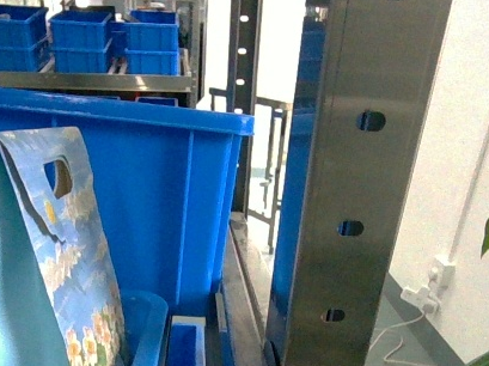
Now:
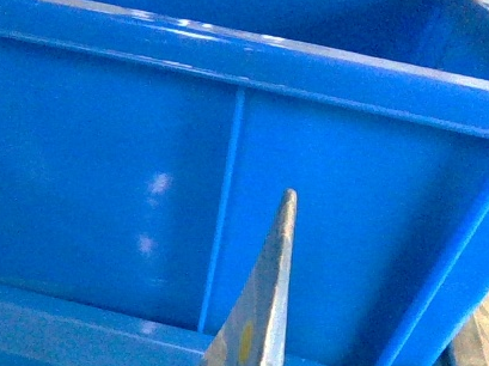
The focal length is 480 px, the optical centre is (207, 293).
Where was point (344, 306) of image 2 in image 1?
[142, 247]
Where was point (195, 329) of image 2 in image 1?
hidden
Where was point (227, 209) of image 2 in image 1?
hidden
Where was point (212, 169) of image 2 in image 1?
hidden
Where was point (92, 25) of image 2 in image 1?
out of view
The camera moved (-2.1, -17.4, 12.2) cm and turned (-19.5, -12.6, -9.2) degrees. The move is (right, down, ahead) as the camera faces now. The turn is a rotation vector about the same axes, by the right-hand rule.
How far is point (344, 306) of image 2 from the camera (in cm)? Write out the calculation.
In image 1: (142, 247)
Lens distortion: small
Corrected for the turn = (142, 247) rotated by (19.5, 12.6, 9.2) degrees = (271, 68)
Parallax in y = 68 - 306 = -238 px
Pixels from centre = 68 - 293 = -225 px
Depth = (focal length * move down - pixels from centre * move ahead) / parallax = (480 * (-17.4) - (-225) * 12.2) / (-238) = (-8352 - (-2745)) / (-238) = -5607 / (-238) = 23.6 cm
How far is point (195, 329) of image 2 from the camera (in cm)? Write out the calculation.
In image 1: hidden, so can't triangulate
Depth ≈ 26.4 cm
